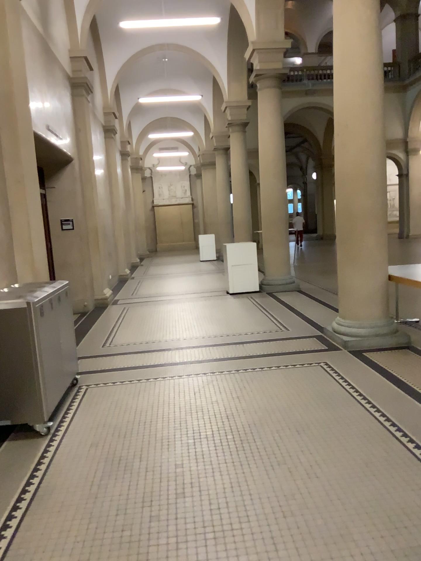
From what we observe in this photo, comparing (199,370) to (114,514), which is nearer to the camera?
(114,514)

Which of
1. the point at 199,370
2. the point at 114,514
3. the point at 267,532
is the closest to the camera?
the point at 267,532

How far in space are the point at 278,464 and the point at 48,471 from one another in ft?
4.64

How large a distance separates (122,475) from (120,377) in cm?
180

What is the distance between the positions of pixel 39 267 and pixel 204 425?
2686 millimetres

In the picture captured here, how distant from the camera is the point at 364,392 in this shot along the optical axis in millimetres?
3736

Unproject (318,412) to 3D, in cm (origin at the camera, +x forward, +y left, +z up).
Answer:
(345, -79, -99)

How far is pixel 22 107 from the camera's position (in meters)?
4.57

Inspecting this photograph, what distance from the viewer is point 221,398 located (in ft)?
12.6

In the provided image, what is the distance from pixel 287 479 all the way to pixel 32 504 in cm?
141

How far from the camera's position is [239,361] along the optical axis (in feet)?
15.5

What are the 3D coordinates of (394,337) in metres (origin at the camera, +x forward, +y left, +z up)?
(4.97, -1.96, -0.63)

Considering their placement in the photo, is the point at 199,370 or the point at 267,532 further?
the point at 199,370

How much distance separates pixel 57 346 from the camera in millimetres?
3846

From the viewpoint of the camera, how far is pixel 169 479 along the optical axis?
2686 millimetres

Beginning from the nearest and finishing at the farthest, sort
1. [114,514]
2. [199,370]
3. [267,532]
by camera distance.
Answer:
[267,532] → [114,514] → [199,370]

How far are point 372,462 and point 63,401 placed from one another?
2480mm

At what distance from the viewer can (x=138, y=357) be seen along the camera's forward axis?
16.0ft

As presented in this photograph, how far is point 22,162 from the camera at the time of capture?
15.0 ft

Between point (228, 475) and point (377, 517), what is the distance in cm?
83

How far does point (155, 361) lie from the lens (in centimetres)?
479

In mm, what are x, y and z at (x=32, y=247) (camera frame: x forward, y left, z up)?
(4812, 1845, 323)
